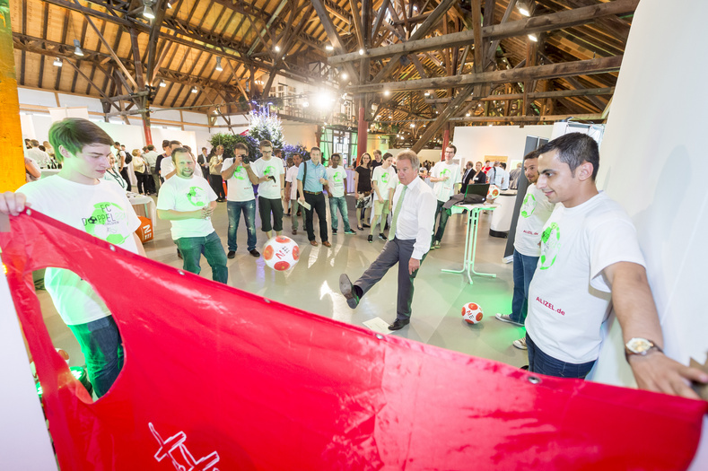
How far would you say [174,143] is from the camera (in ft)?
14.3

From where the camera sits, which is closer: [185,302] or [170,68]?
[185,302]

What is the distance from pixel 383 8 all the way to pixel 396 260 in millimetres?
8330

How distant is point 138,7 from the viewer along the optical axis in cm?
1134

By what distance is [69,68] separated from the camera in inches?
655

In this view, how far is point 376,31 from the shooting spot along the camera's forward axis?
8.07m

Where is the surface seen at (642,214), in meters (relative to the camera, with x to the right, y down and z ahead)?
(1.36, -0.10, 1.34)

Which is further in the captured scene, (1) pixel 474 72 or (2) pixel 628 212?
(1) pixel 474 72

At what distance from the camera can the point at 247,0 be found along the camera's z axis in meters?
14.5

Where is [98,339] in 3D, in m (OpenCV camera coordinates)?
(-1.41, 0.58, 1.58)

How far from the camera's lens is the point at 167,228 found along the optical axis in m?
6.98

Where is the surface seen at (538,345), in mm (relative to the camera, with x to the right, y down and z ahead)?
(974, 581, 1509)

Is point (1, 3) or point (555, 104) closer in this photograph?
point (1, 3)

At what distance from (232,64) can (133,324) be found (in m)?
24.2

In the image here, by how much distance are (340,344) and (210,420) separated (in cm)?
64

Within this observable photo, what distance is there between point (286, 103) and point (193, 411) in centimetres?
2397

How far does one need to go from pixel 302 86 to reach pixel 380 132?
32.9 feet

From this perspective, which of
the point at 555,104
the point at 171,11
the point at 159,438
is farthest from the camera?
the point at 555,104

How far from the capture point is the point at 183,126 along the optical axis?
2344cm

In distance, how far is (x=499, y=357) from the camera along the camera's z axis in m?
2.75

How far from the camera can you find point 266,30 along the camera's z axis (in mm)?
15844

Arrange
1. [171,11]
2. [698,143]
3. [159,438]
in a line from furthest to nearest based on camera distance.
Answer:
[171,11], [159,438], [698,143]

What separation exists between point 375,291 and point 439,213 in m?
2.93
